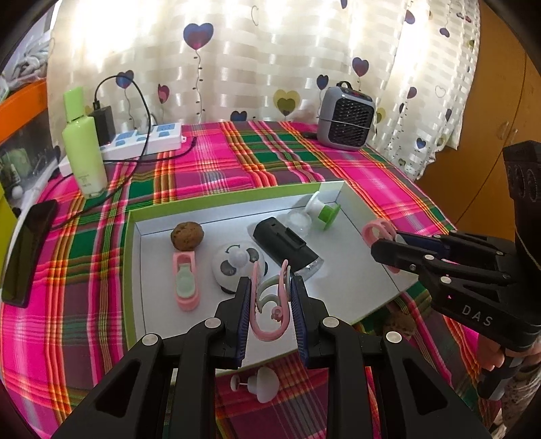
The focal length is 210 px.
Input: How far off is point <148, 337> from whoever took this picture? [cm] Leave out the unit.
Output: 6.3
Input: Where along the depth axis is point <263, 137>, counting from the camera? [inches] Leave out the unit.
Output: 14.9
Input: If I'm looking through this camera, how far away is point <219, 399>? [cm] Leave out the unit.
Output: 10.3
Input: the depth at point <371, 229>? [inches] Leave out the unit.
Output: 6.0
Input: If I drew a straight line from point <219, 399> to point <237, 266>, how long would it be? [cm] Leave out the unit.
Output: 10.3
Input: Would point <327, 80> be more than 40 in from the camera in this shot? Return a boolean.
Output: false
